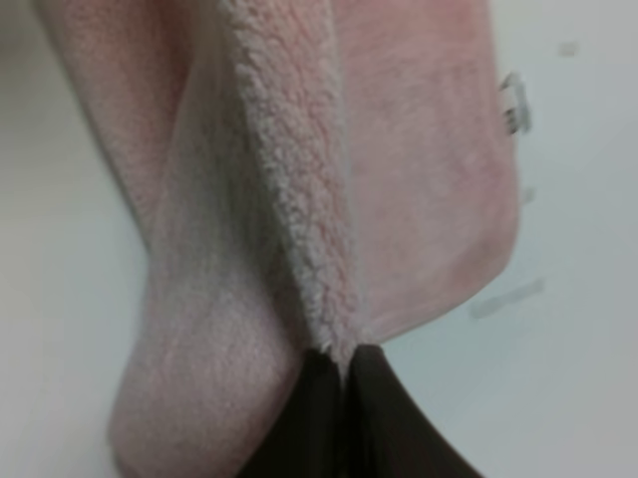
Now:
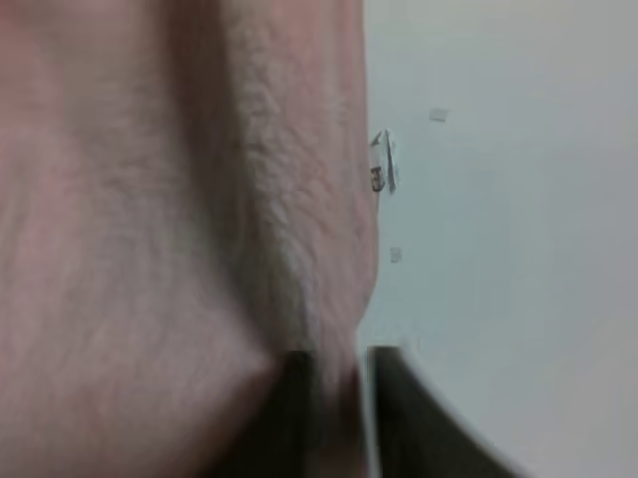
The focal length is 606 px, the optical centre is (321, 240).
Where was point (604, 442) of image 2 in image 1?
out of view
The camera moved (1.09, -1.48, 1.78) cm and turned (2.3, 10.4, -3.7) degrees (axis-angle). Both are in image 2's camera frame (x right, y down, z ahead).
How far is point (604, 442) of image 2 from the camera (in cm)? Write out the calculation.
Same point in image 1: out of view, so can't triangulate
Depth ≈ 41.2 cm
